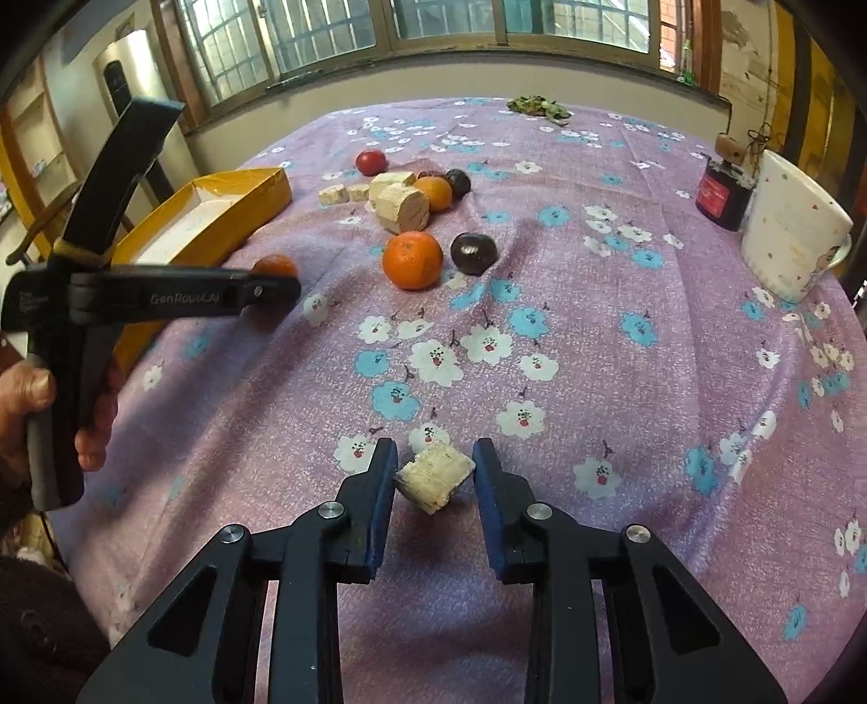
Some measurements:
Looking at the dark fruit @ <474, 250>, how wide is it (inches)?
approx. 1.1 in
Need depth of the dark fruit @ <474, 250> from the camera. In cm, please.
approx. 18.6 cm
